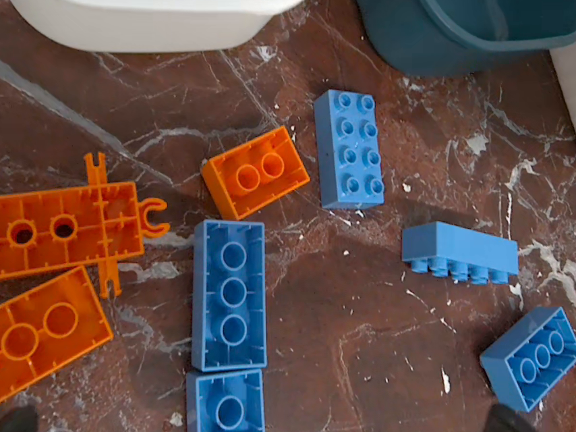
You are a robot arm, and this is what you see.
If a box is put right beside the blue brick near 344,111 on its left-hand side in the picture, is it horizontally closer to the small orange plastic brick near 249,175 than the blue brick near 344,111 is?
yes
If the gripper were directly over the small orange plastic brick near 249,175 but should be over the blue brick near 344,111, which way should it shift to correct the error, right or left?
right
